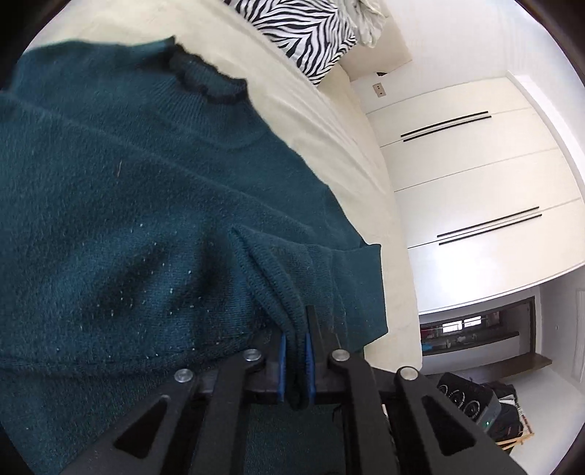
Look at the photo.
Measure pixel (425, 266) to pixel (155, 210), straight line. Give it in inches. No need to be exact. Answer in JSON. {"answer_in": 70}
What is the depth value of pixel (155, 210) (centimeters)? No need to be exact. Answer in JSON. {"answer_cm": 11}
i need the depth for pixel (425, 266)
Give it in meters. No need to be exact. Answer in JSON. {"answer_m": 1.50}
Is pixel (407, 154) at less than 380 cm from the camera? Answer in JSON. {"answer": true}
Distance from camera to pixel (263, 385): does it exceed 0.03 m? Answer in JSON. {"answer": true}
